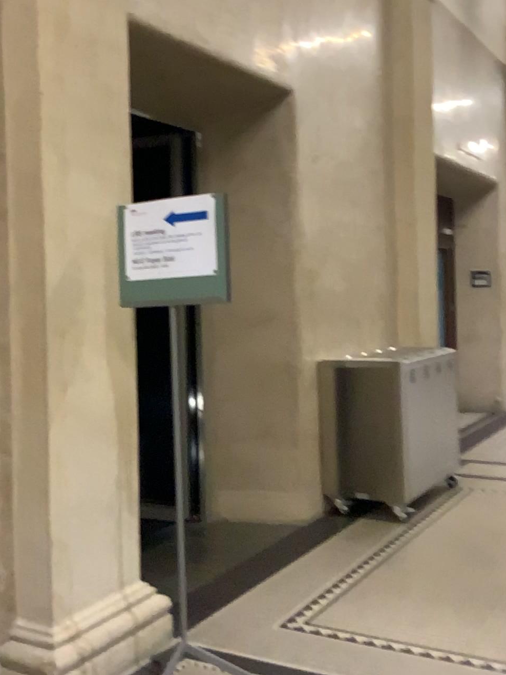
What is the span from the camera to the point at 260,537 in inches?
199

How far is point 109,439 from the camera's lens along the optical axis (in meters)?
3.35

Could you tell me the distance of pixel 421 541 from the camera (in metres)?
4.87

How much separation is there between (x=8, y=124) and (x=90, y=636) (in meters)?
1.92

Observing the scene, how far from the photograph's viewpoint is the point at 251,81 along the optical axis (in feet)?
15.6

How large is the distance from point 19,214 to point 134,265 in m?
0.46

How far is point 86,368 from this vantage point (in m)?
3.23

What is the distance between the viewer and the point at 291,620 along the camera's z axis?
12.3 feet

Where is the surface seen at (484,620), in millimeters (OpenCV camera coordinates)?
(1000, 1224, 3723)

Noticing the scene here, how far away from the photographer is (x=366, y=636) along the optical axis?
356cm

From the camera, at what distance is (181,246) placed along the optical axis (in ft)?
10.0

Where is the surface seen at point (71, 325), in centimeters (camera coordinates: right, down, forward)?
(-69, -5, 316)

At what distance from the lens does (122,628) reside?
128 inches

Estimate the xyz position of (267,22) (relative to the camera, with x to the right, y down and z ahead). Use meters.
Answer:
(0.09, -1.86, 4.87)
